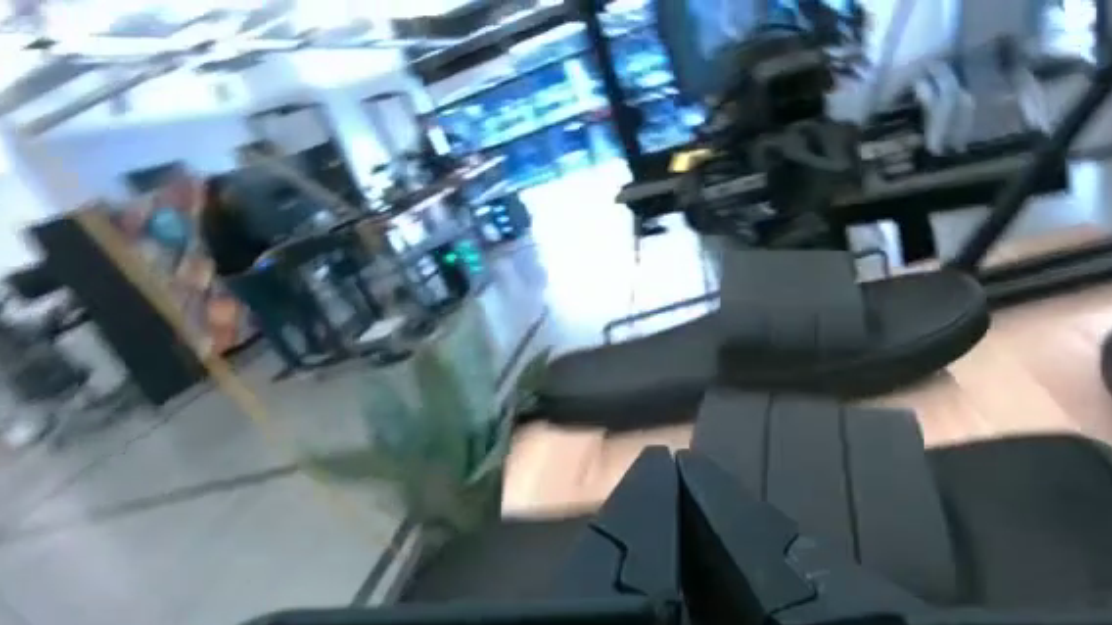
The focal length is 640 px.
The estimated depth of the strap at pixel (791, 312) from the camera is 33.1 cm.
To grasp the strap at pixel (791, 312), the gripper must open about 7.3 cm.
